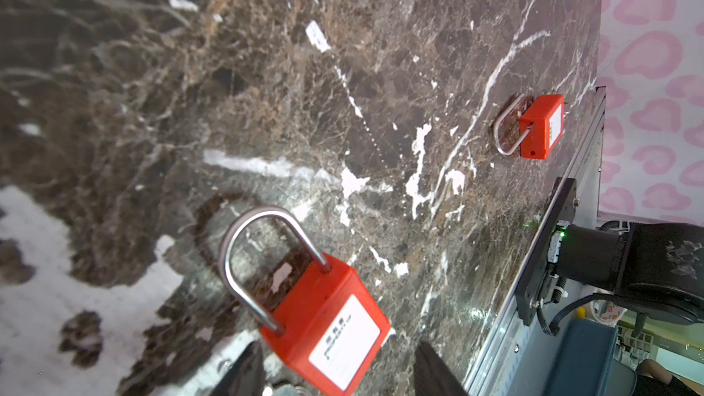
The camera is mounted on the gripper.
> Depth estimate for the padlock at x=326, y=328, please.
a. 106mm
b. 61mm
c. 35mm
a.
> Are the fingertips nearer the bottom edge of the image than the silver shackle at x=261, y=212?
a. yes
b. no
a.
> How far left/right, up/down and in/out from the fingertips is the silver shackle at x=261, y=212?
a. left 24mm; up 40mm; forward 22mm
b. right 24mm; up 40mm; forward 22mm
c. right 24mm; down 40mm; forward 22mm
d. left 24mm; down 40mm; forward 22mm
a.
